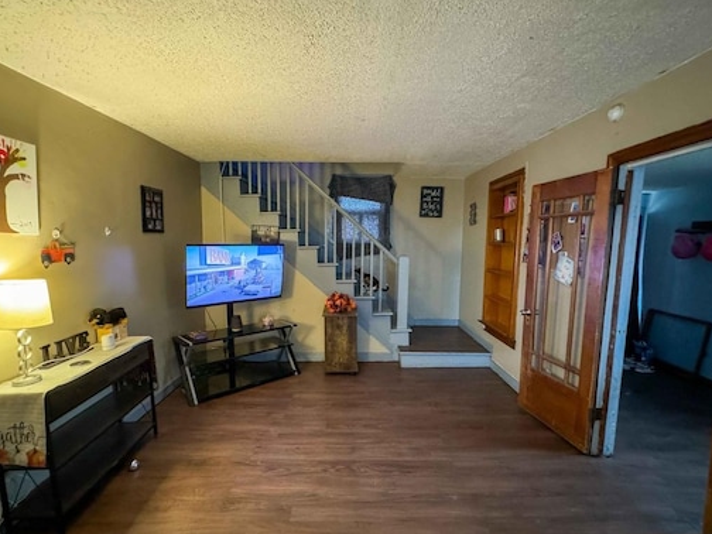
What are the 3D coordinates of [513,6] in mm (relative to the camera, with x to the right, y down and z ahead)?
(606, -999, 1408)

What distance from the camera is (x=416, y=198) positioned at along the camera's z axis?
215 inches

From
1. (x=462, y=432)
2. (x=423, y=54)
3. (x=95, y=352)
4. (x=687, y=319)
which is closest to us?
(x=423, y=54)

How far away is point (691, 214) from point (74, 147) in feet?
20.0

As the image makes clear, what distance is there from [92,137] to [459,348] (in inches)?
164

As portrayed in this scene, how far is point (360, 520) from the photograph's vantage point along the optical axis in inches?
70.9

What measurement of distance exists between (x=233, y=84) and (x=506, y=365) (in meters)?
3.61

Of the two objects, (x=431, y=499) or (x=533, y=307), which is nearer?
(x=431, y=499)

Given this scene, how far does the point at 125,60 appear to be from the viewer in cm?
177

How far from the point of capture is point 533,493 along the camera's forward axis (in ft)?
6.73

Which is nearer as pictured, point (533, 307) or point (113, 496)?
point (113, 496)

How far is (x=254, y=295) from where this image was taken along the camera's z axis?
3762 millimetres

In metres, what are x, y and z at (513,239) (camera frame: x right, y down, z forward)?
(1.77, -0.29, 3.95)

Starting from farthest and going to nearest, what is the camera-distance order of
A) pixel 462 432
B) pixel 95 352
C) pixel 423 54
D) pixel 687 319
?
pixel 687 319 > pixel 462 432 > pixel 95 352 > pixel 423 54

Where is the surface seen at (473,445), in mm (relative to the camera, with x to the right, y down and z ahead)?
(886, 1356, 2545)

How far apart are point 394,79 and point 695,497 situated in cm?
301

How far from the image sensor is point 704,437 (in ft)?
8.82

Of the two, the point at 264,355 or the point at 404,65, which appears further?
the point at 264,355

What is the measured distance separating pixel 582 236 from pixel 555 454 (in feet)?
5.23

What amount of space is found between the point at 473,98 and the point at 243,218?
2.93 metres

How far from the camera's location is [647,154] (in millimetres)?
2089

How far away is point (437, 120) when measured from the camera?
2.67 meters

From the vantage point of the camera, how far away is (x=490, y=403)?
3247 mm
